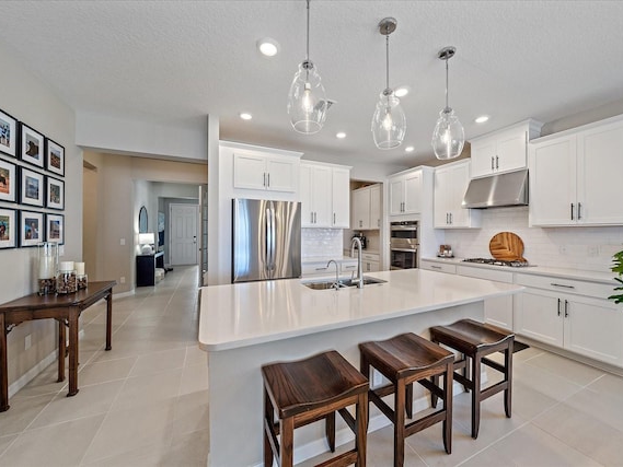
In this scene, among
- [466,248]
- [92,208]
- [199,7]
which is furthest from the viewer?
[92,208]

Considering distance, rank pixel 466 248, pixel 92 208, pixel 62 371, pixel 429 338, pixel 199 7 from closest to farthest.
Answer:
1. pixel 199 7
2. pixel 429 338
3. pixel 62 371
4. pixel 466 248
5. pixel 92 208

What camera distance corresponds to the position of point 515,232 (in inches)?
139

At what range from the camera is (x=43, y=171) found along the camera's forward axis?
258cm

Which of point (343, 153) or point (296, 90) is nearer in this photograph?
point (296, 90)

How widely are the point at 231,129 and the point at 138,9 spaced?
199 centimetres

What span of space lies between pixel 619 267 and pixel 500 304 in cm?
141

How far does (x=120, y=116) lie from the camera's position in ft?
10.8

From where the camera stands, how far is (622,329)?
2.26 meters

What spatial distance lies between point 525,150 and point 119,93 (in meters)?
4.56

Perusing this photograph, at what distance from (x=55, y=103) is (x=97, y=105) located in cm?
35

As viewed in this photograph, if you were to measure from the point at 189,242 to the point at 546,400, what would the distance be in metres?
9.96

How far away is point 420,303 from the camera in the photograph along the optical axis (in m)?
1.60

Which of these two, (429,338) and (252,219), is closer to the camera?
(429,338)

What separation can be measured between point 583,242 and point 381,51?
306cm

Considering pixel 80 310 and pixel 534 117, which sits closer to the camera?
pixel 80 310

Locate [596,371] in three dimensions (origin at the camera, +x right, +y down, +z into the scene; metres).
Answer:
(2.68, 1.30, 2.41)

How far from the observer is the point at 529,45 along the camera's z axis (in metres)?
1.89

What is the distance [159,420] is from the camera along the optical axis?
1.90 metres

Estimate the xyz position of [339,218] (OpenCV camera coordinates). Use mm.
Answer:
(476, -250, 4379)

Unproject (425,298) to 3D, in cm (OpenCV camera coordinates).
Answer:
(75, 43, 173)

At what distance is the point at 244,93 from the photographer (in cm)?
272

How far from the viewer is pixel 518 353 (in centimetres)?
280
